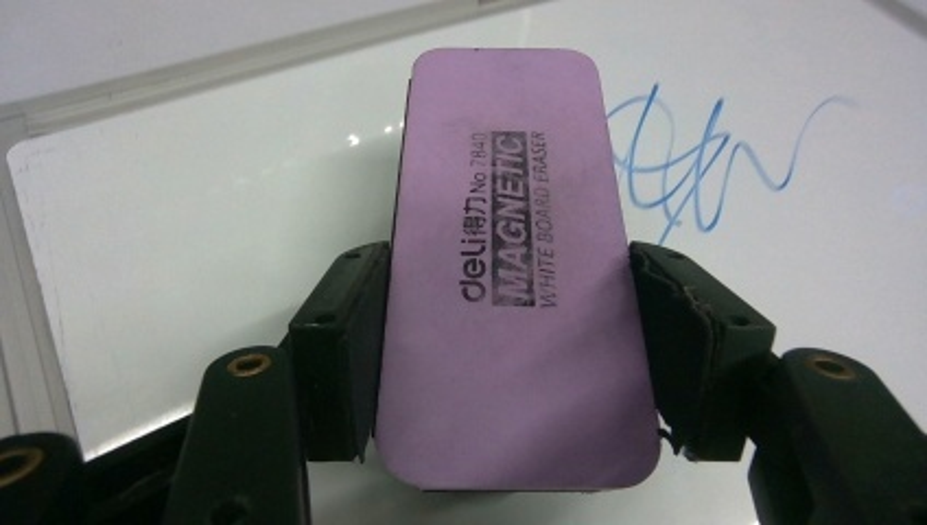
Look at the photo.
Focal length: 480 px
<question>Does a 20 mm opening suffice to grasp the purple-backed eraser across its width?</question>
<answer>no</answer>
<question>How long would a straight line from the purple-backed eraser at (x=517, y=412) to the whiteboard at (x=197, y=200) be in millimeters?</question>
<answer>approximately 127 mm</answer>
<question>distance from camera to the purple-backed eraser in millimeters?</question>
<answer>approximately 83 mm</answer>
